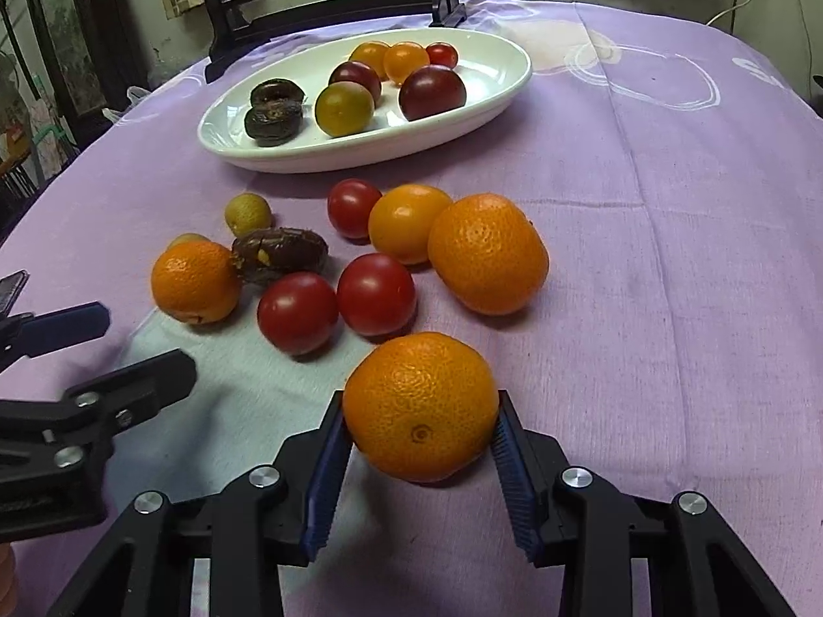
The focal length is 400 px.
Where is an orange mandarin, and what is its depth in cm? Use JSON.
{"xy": [420, 407], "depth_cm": 9.6}
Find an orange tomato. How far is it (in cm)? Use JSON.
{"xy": [409, 222], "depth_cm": 16.0}
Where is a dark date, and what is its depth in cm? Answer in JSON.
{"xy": [280, 256], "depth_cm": 14.8}
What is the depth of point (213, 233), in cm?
21.6
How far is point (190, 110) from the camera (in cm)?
37.0
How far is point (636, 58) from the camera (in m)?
0.295
